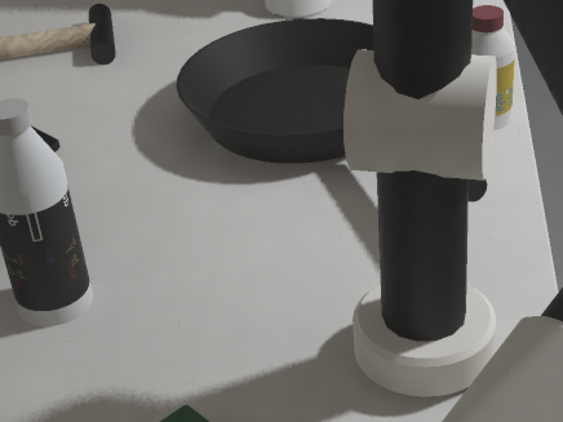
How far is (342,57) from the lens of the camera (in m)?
1.143

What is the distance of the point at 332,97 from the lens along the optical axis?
42.95 inches

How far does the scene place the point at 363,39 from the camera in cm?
113.0

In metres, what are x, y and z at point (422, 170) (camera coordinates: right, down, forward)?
(0.085, -0.024, 0.658)

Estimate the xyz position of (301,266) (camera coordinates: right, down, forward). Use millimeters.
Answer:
(16, 44, 873)

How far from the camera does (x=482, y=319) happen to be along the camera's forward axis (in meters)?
0.750

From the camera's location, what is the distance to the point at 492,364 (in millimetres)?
394

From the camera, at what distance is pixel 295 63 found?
3.786ft

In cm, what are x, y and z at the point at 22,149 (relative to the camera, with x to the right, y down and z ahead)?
(-18.2, -4.3, 76.4)

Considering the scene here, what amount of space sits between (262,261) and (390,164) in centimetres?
25.0

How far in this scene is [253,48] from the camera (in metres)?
1.145

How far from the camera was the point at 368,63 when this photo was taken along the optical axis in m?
0.650

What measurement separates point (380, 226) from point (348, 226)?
0.659 feet

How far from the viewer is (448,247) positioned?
0.696 m
